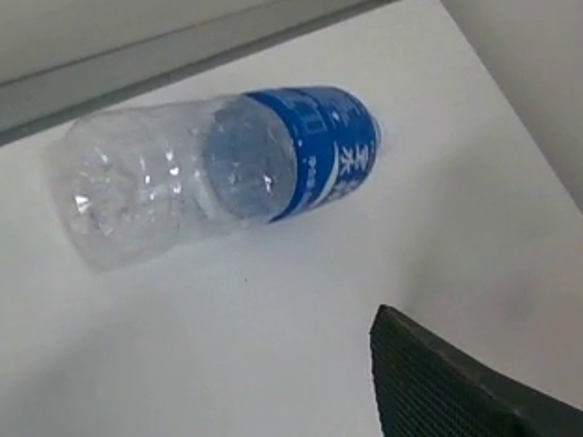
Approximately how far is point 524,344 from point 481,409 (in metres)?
0.266

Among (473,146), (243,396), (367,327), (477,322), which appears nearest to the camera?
(243,396)

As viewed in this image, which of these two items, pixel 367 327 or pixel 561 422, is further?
pixel 367 327

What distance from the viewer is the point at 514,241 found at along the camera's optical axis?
563 mm

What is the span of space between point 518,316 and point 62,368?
208 mm

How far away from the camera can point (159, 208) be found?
352 mm

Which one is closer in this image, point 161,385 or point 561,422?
point 561,422

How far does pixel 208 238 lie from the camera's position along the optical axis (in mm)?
364

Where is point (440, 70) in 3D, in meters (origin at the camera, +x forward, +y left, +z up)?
(0.602, -0.114, 0.116)

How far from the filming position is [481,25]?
67.4cm

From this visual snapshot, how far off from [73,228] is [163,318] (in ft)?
0.187

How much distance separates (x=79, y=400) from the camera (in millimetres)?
282

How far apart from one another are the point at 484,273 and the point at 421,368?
1.355ft

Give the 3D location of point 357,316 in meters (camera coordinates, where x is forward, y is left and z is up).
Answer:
(0.414, -0.035, -0.054)

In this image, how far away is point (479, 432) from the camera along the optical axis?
0.313 ft

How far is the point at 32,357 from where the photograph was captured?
27.6 centimetres

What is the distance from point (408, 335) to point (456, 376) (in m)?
0.022

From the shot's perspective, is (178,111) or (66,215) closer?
(66,215)

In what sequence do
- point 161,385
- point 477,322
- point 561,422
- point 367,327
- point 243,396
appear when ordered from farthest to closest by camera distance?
point 367,327 > point 477,322 > point 243,396 > point 161,385 > point 561,422

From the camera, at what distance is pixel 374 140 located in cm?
40.7

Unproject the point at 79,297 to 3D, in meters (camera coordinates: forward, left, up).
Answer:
(0.301, 0.090, -0.034)

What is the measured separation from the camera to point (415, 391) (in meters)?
0.120

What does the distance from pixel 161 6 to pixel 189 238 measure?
12.4cm
